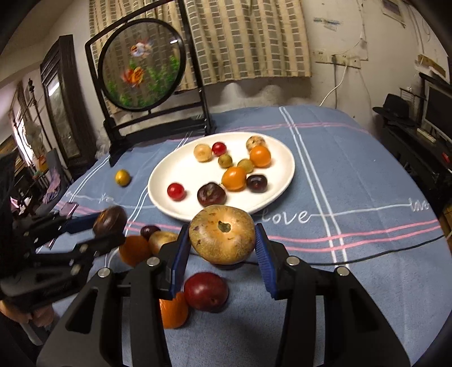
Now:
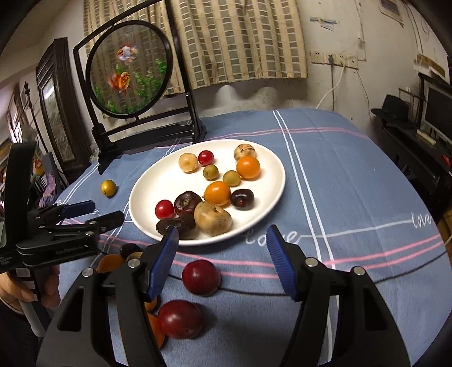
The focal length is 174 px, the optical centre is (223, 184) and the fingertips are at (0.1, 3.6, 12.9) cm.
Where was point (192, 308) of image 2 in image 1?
[218, 277]
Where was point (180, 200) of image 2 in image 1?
[203, 190]
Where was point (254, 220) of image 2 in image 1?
[269, 201]
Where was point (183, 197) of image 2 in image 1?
[206, 188]
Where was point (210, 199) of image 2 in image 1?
[227, 183]
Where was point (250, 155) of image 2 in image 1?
[261, 146]
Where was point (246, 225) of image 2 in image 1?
[261, 205]
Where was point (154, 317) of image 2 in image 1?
[175, 299]
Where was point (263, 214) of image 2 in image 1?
[276, 195]
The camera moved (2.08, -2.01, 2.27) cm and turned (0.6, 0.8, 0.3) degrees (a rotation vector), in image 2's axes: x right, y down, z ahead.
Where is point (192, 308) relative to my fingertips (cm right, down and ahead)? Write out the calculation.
Match in image 1: (218, 277)
Lens distortion: too large to triangulate
Estimated depth: about 12.4 cm
Right of the camera: about -2.8 cm
Down from the camera: about 11.0 cm
Offset = (right, down, depth) - fingertips = (-2.8, 11.0, 12.4) - (0.1, 3.6, 12.9) = (-2.9, 7.4, -0.5) cm
Between the fingers? no
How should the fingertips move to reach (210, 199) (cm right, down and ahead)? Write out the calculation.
Match in image 1: (227, 183)
Lens distortion: small
Corrected for the turn = (227, 183) rotated by (-0.6, -0.8, -0.3) degrees = (225, 185)
Parallax in x = 225 - 210 = 15 px
Pixels from centre = 225 - 223 = 2 px
Depth = (focal length * move right - pixels from centre * move ahead) / parallax = (174 * 2.08 - 2 * 2.27) / 15 = (361.92 - 4.54) / 15 = 357.38 / 15 = 23.8 cm
Right of the camera = (x - centre x) * depth / focal length = (210 - 223) * 23.8 / 174 = -1.8 cm
Down from the camera = (y - centre y) * depth / focal length = (199 - 184) * 23.8 / 174 = 2.1 cm
Offset = (right, down, depth) - fingertips = (-1.8, 2.1, 23.8) - (0.1, 3.6, 12.9) = (-1.9, -1.5, 10.9) cm
Between the fingers? no
